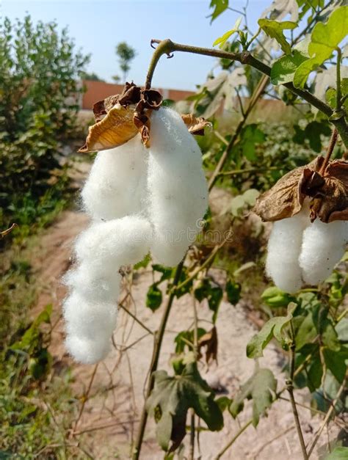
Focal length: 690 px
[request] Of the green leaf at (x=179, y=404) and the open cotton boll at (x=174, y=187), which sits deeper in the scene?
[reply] The green leaf.
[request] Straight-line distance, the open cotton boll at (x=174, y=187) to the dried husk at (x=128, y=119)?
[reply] 3.3cm.
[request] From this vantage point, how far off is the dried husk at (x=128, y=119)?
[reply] 26.6cm.
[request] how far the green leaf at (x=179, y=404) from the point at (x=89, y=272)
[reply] 20.5cm.
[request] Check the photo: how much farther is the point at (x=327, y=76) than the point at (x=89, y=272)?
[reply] 9.5cm.
